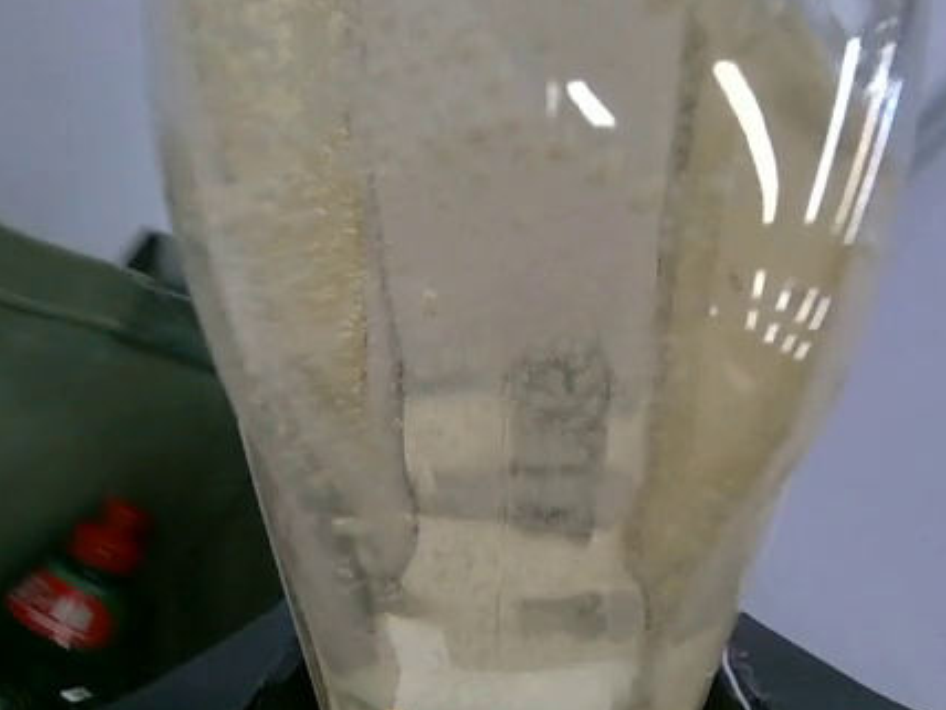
Tell me how wide the red cap is. Answer in millimeters.

27 mm

